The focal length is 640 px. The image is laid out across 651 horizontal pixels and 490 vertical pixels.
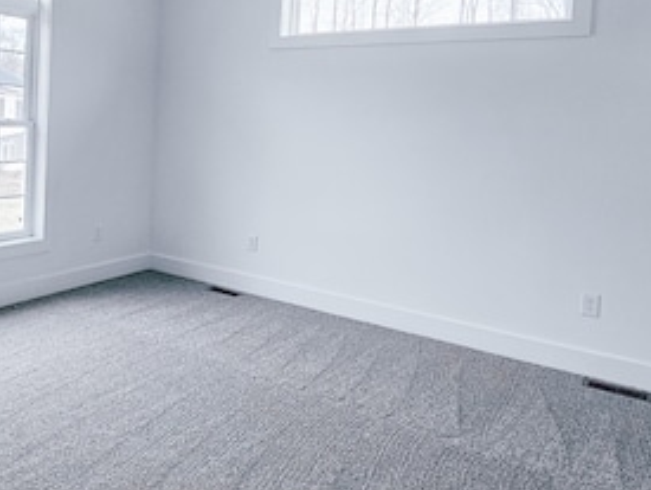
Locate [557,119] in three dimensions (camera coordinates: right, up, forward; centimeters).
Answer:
(120, 72, 381)

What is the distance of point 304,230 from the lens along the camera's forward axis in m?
4.56

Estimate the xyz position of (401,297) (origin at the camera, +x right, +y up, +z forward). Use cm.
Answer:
(42, -29, 434)

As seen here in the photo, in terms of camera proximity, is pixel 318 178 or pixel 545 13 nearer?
pixel 545 13

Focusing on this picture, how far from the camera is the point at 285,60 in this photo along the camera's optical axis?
442 cm

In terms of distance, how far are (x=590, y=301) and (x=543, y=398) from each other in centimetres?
66

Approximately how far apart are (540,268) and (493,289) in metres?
0.28

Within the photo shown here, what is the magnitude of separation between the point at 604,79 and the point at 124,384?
2.91m

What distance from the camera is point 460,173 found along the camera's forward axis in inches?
161

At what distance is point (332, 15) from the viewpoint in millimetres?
4329

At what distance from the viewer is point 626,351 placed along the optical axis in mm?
3883

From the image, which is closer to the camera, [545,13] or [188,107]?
[545,13]

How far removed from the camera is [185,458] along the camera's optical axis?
2527 millimetres

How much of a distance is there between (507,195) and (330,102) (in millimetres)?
1215

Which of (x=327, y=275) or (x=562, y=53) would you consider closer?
(x=562, y=53)

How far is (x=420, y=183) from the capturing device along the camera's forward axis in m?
4.19

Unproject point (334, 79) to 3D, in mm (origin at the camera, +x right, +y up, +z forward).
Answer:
(44, 1124, 4301)

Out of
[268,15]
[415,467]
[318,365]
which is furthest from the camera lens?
[268,15]

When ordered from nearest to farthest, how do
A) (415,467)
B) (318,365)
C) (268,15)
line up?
(415,467) < (318,365) < (268,15)

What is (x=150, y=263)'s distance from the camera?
5179mm

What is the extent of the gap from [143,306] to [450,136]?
2.22 m

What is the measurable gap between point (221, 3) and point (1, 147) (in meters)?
1.96

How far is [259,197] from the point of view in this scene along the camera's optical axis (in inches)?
184
